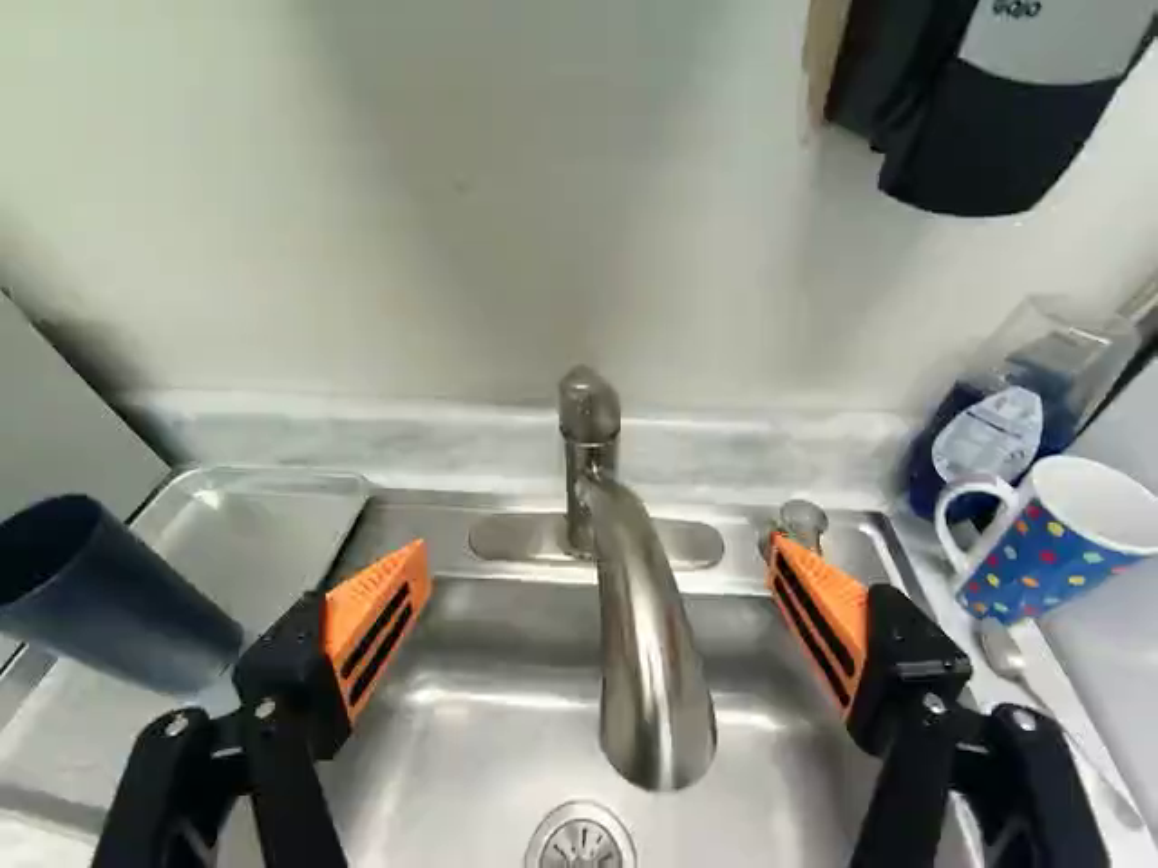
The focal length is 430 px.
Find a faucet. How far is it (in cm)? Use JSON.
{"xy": [645, 669], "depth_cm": 18.1}
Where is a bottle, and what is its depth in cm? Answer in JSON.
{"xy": [996, 436], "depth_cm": 34.5}
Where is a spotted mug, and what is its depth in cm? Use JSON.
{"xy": [1050, 541], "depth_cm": 29.6}
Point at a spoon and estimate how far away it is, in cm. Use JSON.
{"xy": [1006, 651], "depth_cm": 34.7}
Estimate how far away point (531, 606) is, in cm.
44.8
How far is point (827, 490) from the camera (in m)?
0.479
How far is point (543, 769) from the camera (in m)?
0.482
